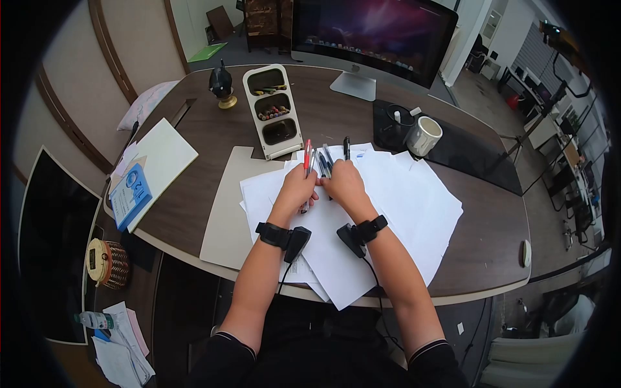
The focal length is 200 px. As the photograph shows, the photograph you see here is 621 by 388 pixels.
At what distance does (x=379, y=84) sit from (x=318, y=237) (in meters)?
0.666

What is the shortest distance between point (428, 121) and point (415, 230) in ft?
1.076

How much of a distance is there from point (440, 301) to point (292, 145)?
0.610m

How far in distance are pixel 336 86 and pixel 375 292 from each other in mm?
683

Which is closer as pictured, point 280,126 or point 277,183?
point 277,183

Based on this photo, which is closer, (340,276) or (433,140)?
(340,276)

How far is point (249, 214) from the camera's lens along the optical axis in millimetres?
434

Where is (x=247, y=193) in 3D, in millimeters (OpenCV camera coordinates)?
(-158, -6, 451)

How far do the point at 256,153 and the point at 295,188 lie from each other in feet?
0.716

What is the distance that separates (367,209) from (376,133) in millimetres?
322

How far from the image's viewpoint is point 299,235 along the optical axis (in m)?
0.352

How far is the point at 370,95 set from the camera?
651 mm

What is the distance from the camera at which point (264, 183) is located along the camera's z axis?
0.457 m

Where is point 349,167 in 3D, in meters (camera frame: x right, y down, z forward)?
(0.068, -0.057, 0.389)

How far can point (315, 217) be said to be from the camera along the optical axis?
0.433 m

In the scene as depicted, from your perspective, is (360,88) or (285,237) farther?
(360,88)

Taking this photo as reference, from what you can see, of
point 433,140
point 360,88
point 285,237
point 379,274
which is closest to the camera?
point 379,274

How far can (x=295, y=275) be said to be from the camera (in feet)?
1.260

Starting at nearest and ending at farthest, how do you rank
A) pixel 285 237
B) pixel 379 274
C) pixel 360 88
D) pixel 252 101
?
pixel 379 274, pixel 285 237, pixel 252 101, pixel 360 88

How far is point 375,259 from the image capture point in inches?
12.89

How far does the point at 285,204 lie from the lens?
349mm

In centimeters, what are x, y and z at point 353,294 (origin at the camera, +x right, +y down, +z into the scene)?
(7.8, 19.9, 36.3)

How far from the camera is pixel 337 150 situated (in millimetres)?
515
